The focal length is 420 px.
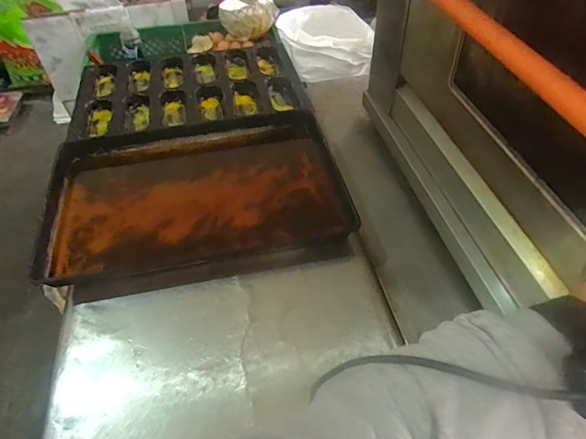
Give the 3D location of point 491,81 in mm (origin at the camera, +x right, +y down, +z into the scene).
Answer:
(301, -210, 649)

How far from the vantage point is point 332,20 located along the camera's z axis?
1.577m

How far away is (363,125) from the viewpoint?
113.0 cm

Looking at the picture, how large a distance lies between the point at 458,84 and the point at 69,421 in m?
0.826

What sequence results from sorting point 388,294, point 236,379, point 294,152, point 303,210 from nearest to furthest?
point 236,379 → point 388,294 → point 303,210 → point 294,152

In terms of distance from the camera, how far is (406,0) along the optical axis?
86.3cm

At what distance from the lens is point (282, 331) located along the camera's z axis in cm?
70.0

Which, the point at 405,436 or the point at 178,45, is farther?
the point at 178,45

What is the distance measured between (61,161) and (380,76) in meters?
0.791

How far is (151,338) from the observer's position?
684mm

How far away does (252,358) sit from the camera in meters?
0.664

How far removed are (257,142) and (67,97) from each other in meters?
1.085

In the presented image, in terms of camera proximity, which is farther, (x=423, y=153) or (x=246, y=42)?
(x=246, y=42)

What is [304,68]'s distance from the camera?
137.3cm

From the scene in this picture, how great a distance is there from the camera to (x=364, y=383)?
0.261 metres

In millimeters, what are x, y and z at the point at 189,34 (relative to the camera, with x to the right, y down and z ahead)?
(-388, -694, 1577)

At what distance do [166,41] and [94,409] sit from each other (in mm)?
1354

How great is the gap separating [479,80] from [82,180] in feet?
2.760

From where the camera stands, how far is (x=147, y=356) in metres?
0.663

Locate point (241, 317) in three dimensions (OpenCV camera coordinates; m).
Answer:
(-0.088, 0.167, 0.706)

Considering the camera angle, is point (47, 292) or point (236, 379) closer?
point (236, 379)

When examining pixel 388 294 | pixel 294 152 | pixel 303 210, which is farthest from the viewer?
pixel 294 152

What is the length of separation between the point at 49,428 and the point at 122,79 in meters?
0.994
